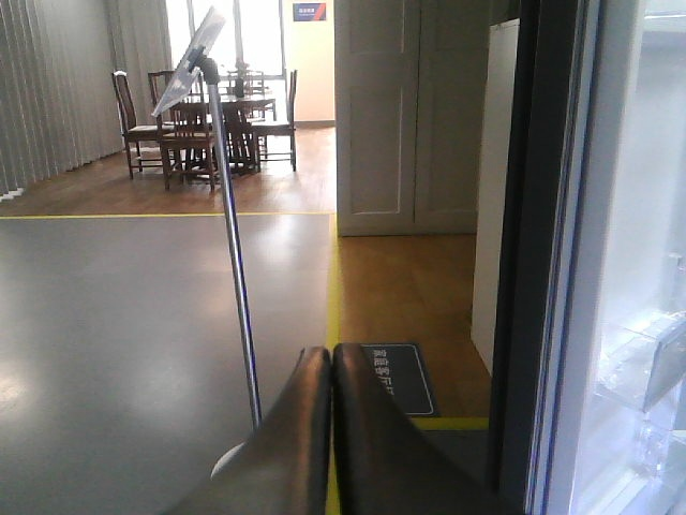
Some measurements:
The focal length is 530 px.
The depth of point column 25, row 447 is 158 centimetres.
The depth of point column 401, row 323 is 227 centimetres.
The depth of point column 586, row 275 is 54 centimetres.
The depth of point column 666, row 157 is 64 centimetres.
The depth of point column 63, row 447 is 158 centimetres.
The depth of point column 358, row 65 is 320 centimetres.
